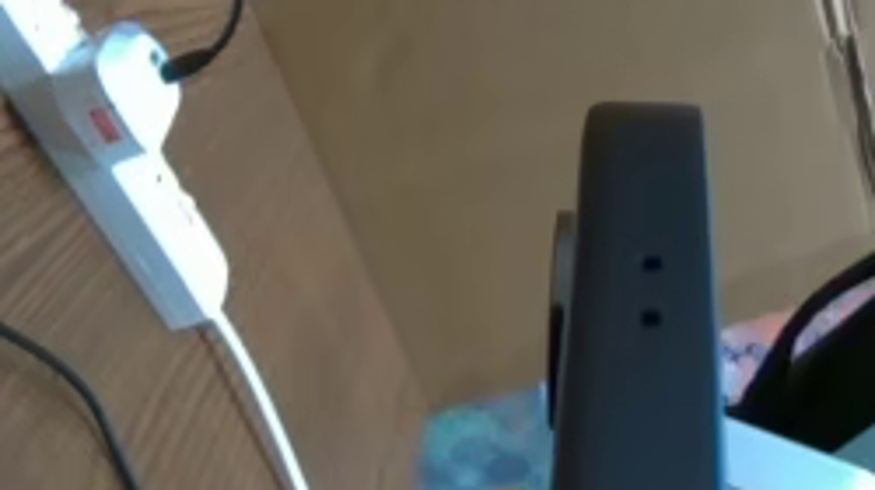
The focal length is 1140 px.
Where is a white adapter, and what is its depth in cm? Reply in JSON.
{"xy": [89, 92], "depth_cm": 50.6}
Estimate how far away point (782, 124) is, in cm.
96.3
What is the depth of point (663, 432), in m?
0.09
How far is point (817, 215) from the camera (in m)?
1.00
